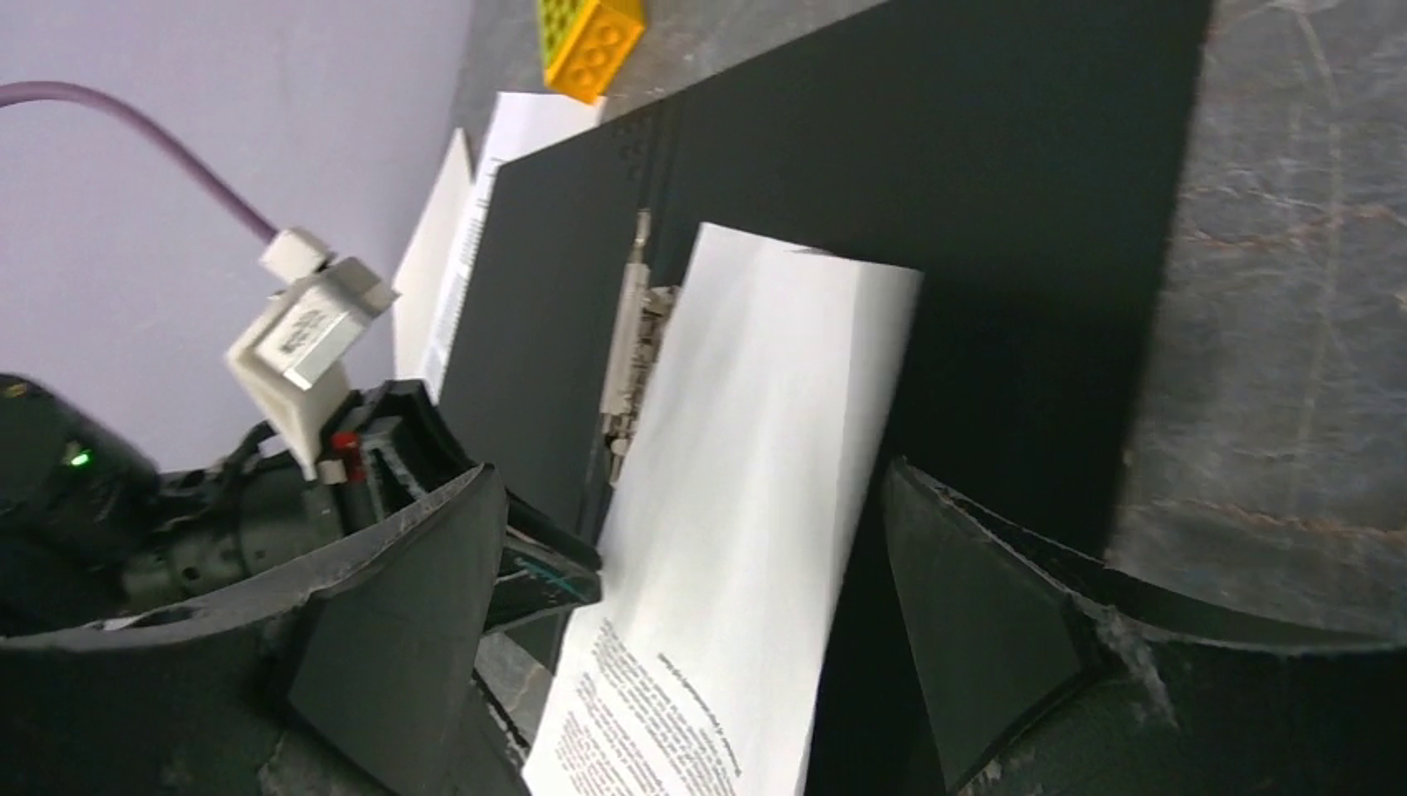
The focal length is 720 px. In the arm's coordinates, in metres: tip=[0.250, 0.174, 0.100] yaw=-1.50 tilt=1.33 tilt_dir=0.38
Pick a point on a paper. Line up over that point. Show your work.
Paper: at (681, 703)
Going straight down, the gripper lands at: (947, 518)
Offset right in the picture ≈ -0.127 m
Offset up in the picture ≈ -0.059 m
Picture right, in the arm's axes = (cos(yaw), sin(yaw)) = (cos(-1.50), sin(-1.50)) = (0.071, -0.997)
Picture up, in the arm's axes = (-sin(yaw), cos(yaw)) = (0.997, 0.071)
Move = offset right × picture right + offset up × picture up = -0.127 × (0.071, -0.997) + (-0.059) × (0.997, 0.071) = (-0.068, 0.122) m
New position = tip + move = (0.250, 0.174) + (-0.068, 0.122) = (0.182, 0.296) m
Distance to move = √((-0.068)² + 0.122²) = 0.140 m
Lined up already (within 0.02 m)? 0.140 ≥ 0.02, so no
